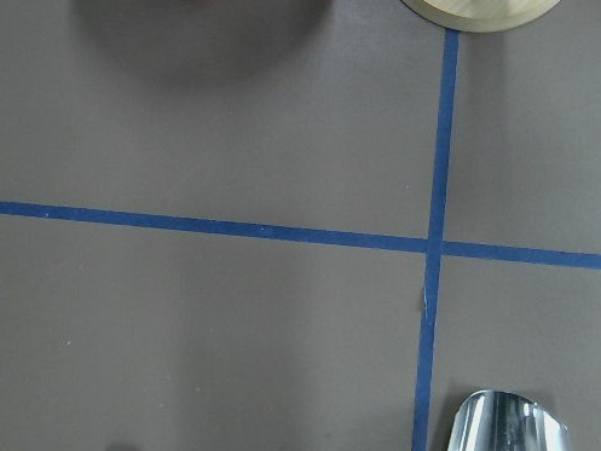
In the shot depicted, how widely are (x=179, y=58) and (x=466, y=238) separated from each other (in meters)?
0.249

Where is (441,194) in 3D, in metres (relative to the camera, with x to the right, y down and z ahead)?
(0.100, -0.022, 0.401)

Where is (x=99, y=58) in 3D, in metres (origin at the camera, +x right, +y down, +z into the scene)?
(-0.154, -0.128, 0.421)

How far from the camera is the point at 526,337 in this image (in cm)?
39.2

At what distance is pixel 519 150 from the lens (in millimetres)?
401

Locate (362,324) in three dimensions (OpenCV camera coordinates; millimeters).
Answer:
(43, 70, 398)

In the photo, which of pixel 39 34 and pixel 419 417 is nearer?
pixel 419 417

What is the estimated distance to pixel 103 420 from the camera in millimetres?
403

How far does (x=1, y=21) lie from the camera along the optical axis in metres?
0.428

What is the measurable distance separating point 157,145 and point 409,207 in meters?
0.191

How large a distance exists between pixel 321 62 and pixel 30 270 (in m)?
0.267

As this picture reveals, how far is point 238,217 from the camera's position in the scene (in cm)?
40.8

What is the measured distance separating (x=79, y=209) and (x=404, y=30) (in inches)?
10.84

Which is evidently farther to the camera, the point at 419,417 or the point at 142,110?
the point at 142,110

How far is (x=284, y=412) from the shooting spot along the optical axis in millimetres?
397

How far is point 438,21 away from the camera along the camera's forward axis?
40.7 cm

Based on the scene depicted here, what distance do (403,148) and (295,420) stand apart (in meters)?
0.208

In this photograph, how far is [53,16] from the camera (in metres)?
0.426

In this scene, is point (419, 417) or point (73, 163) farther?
point (73, 163)

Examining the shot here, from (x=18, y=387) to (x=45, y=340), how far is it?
0.131 feet

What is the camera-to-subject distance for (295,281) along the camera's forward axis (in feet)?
1.320
